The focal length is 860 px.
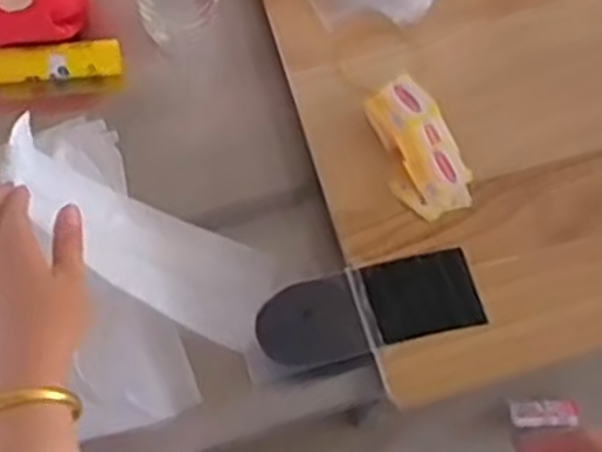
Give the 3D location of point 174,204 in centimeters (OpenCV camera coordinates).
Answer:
(-11.6, -1.9, 79.3)

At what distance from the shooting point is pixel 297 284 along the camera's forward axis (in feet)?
2.142

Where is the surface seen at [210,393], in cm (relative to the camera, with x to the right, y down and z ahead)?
(-7.2, 13.3, 68.3)

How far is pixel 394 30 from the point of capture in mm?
716

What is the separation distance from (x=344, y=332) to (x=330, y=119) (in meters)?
0.170

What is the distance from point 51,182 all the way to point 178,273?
0.121 metres

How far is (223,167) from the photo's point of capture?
31.22 inches

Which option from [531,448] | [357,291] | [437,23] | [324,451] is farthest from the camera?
[324,451]

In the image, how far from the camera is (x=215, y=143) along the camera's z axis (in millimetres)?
792

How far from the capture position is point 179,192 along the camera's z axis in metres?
0.795

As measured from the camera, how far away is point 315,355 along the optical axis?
2.123 feet

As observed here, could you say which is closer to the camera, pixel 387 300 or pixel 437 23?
pixel 387 300

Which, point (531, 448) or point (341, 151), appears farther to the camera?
point (341, 151)

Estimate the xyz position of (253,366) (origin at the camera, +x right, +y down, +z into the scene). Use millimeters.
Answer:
(-35, 105, 648)

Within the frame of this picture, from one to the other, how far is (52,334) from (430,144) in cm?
32.3

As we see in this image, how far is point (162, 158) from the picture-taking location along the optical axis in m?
0.794

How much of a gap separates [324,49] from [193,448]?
1.109 feet

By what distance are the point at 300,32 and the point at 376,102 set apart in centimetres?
9.8

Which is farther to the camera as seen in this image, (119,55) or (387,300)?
(119,55)

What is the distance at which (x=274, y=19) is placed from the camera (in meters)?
0.737

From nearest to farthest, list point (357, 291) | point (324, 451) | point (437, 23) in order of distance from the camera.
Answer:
point (357, 291) < point (437, 23) < point (324, 451)

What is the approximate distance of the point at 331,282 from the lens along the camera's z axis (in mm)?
652

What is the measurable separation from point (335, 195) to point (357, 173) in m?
0.024
